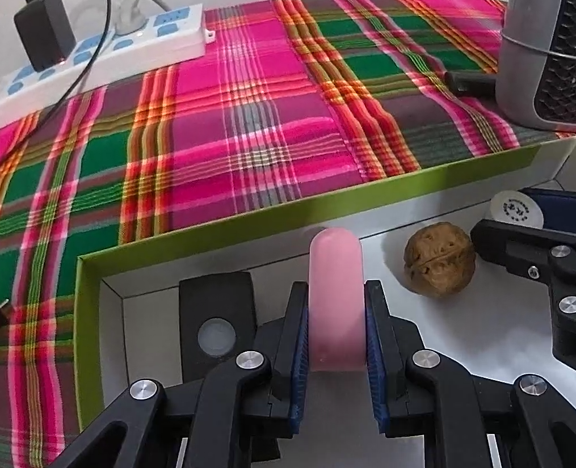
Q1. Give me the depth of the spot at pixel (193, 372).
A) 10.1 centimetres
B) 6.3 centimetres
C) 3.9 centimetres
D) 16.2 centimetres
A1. A

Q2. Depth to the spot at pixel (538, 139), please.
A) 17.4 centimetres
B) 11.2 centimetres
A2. A

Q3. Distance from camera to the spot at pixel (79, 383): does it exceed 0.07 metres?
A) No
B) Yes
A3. B

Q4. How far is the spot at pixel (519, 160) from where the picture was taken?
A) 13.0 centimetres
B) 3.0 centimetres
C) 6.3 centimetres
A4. A

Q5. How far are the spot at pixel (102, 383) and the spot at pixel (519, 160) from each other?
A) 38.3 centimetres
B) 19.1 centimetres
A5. B

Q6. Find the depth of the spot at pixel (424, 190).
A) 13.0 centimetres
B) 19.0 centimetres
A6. A

